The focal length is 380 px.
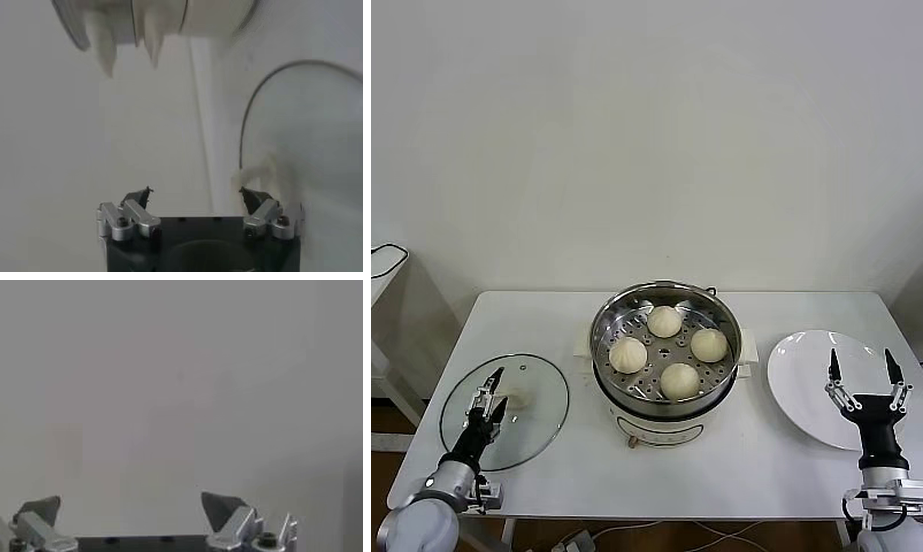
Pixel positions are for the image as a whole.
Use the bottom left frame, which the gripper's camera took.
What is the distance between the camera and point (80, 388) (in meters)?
0.599

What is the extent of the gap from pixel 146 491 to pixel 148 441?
8.3 cm

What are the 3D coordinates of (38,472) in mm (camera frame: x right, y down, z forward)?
(-222, 88, 570)

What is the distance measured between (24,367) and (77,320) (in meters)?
0.113

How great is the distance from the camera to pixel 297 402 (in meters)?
0.729

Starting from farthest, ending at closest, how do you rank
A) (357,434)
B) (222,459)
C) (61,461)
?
1. (357,434)
2. (222,459)
3. (61,461)

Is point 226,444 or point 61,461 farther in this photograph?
point 226,444

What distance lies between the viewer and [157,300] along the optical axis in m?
0.645

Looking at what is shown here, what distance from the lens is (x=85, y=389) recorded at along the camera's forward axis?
601 millimetres

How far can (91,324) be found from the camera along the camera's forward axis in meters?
0.605

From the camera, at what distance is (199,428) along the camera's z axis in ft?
2.168

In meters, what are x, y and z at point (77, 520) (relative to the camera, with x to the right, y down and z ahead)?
(-0.163, 0.163, 0.581)

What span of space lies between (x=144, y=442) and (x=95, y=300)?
244mm

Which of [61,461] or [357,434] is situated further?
[357,434]

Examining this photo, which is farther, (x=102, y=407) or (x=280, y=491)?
(x=280, y=491)

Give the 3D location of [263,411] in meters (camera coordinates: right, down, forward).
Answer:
(0.141, -0.007, 0.706)

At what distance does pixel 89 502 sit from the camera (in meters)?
0.589

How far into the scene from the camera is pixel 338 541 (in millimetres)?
714

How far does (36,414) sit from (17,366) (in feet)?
0.260

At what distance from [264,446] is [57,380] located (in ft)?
1.223

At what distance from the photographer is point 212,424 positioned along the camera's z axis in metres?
0.670

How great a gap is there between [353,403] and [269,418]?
0.175 metres

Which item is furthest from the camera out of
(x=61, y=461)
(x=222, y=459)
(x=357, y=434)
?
(x=357, y=434)
